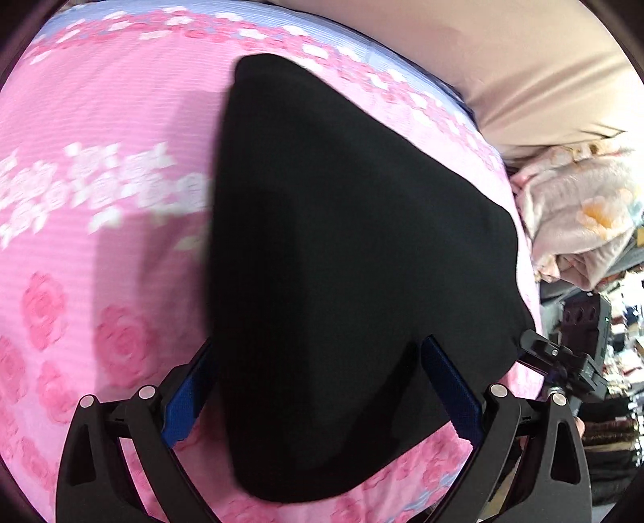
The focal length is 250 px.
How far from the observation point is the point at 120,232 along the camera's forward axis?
0.098 meters

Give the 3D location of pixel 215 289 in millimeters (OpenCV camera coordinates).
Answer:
(-50, 9, 106)

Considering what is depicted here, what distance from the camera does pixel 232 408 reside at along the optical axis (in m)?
0.094

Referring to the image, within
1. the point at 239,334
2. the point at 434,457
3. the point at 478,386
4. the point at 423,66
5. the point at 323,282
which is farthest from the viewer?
the point at 423,66

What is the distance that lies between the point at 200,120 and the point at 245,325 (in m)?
0.144

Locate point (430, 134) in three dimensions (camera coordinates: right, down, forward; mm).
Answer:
(161, -204, 310)

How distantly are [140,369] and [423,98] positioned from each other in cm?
51.6

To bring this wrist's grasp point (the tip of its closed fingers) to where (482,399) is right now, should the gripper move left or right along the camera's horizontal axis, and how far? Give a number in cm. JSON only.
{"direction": "right", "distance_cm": 5.4}

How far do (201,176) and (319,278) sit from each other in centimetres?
9.4

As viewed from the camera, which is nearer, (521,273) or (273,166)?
(273,166)

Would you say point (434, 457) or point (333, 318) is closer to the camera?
point (333, 318)

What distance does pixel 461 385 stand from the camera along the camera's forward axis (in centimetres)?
7.5

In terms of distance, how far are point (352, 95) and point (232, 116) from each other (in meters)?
0.172

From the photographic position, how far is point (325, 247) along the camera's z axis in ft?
0.420

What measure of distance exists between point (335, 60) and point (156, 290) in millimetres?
349

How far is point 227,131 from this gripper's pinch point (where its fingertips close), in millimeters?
136

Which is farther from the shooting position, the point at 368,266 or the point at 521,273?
the point at 521,273

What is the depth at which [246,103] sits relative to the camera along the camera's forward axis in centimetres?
13.6

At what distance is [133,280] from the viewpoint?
9.7 cm

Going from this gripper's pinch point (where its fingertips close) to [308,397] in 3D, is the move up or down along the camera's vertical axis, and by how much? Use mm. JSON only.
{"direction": "down", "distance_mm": 25}

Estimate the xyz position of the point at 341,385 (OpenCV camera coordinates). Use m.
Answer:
(0.009, 0.057, 0.113)

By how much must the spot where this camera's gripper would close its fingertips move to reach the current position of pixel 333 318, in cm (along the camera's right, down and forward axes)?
(0.5, -1.1, -1.0)

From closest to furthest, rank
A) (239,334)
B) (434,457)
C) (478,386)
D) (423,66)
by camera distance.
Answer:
(478,386) < (239,334) < (434,457) < (423,66)

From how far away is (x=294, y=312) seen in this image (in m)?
0.114

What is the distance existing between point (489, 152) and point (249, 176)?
2.018 feet

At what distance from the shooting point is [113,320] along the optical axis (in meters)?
0.087

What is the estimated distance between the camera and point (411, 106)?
12.22 inches
